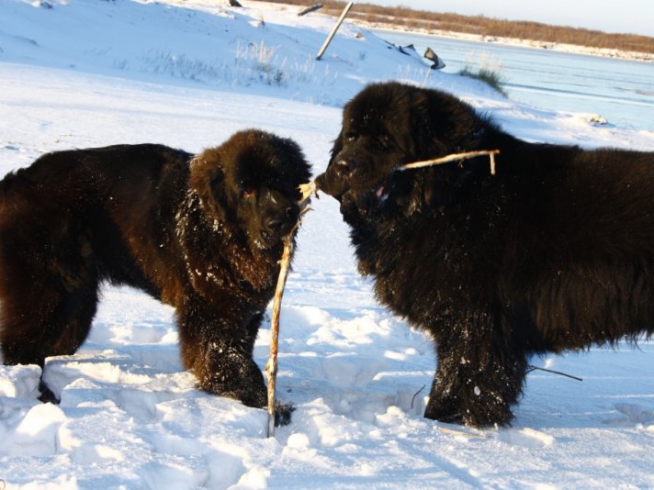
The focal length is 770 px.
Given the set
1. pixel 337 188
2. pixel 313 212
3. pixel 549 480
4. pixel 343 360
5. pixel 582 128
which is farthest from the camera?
pixel 582 128

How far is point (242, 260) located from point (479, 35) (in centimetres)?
6152

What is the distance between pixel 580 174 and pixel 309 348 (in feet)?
6.63

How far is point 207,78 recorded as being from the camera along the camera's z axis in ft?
49.5

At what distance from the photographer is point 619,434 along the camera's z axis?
3756mm

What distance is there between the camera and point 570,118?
18225mm

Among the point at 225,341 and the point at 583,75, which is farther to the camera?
the point at 583,75

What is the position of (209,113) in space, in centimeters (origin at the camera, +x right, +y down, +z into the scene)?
(-165, -185, 1088)

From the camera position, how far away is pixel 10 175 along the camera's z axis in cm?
418

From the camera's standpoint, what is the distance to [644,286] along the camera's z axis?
3655mm

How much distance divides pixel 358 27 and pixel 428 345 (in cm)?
2454

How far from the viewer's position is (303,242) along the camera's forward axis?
6.89 m

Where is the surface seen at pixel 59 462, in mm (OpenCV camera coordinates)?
(-970, 787, 2804)

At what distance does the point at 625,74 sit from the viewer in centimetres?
3450

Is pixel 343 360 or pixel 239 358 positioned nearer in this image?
pixel 239 358

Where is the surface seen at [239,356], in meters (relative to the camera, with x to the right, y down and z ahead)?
(-0.45, 0.57, 3.96)

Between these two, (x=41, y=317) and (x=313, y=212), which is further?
(x=313, y=212)

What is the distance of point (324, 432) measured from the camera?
132 inches

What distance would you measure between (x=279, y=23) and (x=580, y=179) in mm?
24203

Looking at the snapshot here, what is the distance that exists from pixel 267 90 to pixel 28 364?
1185 centimetres

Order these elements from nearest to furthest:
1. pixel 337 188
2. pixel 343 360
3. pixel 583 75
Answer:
pixel 337 188, pixel 343 360, pixel 583 75

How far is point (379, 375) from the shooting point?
456 centimetres

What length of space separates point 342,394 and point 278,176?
3.96ft
